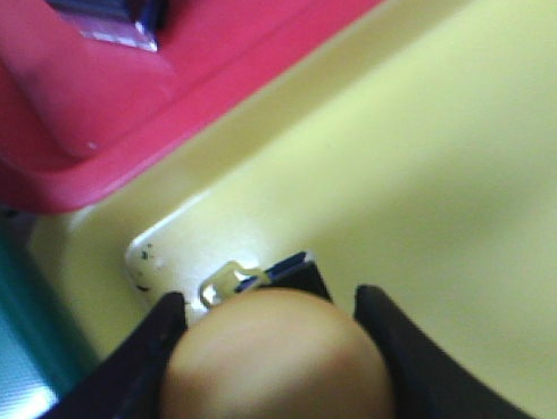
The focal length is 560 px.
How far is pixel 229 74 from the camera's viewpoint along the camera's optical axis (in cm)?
19.3

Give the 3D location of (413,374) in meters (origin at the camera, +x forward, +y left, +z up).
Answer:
(0.082, -0.019, -0.023)

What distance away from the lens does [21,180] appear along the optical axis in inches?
7.39

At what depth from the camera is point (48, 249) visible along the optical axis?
181mm

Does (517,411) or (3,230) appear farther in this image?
(3,230)

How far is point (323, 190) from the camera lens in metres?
0.215

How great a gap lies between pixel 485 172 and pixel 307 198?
0.067 meters

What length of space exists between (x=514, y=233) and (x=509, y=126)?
40 millimetres

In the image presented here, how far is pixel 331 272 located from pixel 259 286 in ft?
0.267

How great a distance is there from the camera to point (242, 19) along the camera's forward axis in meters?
0.224

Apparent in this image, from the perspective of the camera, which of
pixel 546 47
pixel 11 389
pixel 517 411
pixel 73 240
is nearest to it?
pixel 517 411

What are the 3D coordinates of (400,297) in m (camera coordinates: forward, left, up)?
(0.210, -0.045, -0.032)

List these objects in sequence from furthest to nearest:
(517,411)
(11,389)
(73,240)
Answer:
(73,240), (11,389), (517,411)

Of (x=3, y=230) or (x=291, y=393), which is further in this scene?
(x=3, y=230)

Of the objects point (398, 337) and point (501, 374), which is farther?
point (501, 374)

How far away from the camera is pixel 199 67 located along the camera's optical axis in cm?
22.3

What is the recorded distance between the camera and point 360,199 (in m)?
0.214

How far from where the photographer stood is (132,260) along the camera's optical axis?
21.5cm

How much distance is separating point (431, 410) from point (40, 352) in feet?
0.365

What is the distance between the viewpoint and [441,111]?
8.49 inches

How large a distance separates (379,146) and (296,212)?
0.041 metres

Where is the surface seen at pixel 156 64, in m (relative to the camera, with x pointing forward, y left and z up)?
(0.224, 0.050, 0.059)

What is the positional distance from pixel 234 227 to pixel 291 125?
4.5 cm
